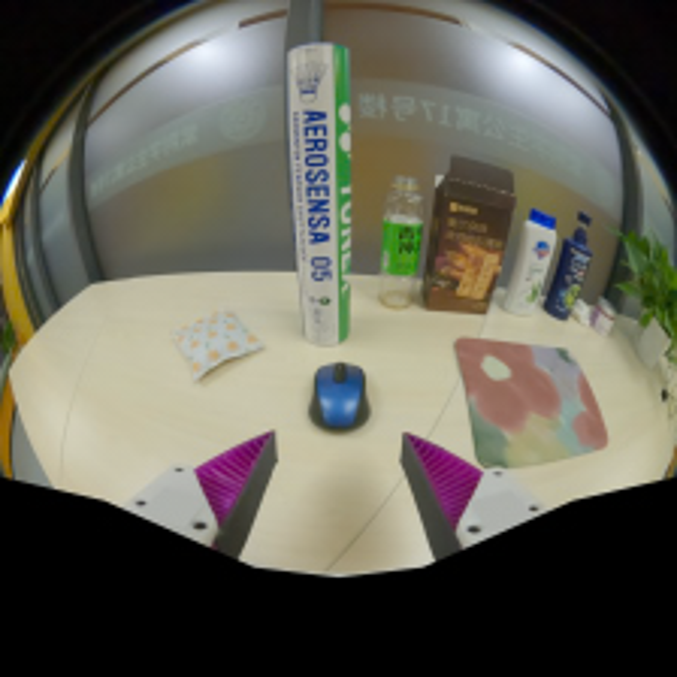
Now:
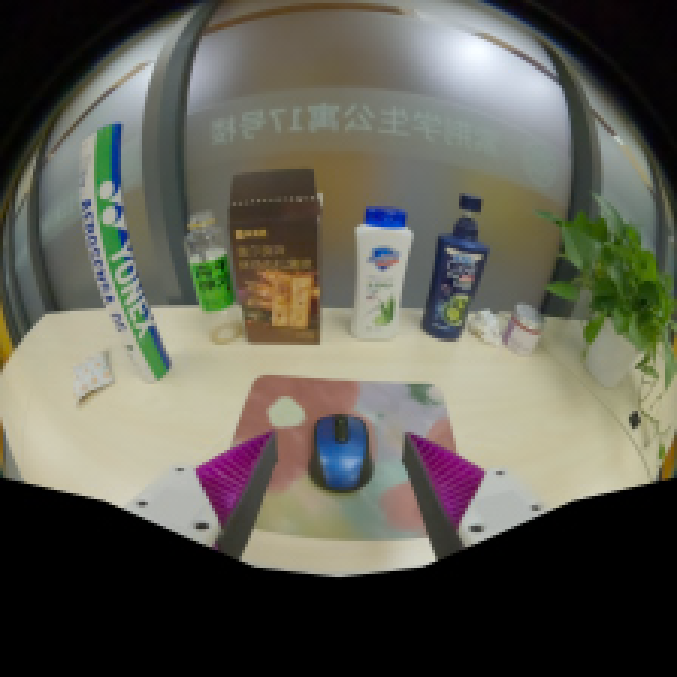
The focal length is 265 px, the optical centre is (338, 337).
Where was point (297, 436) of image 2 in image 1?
[513, 386]
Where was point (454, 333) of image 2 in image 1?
[565, 314]
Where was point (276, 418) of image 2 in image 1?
[491, 373]
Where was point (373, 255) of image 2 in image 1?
[537, 246]
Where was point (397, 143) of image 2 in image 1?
[520, 156]
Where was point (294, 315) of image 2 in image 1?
[477, 287]
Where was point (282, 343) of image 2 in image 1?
[457, 312]
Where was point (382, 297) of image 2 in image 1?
[534, 280]
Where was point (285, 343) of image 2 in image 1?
[460, 312]
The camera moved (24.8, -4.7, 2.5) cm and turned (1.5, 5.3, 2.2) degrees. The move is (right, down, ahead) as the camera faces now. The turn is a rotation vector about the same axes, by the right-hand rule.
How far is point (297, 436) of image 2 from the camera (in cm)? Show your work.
Match in image 1: (513, 386)
Lens distortion: too large to triangulate
Depth ≈ 27.9 cm
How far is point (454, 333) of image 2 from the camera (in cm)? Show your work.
Match in image 1: (565, 314)
Lens distortion: too large to triangulate
Depth ≈ 41.3 cm
